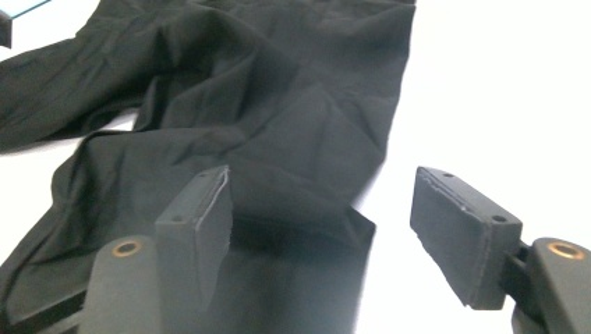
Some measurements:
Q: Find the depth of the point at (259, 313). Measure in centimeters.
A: 10.6 cm.
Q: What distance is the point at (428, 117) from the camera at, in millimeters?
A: 189 mm.
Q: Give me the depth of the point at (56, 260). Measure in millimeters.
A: 138 mm.
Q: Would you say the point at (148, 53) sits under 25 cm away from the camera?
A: Yes.
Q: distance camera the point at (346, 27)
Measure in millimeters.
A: 206 mm.
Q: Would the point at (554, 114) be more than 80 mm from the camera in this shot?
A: Yes.
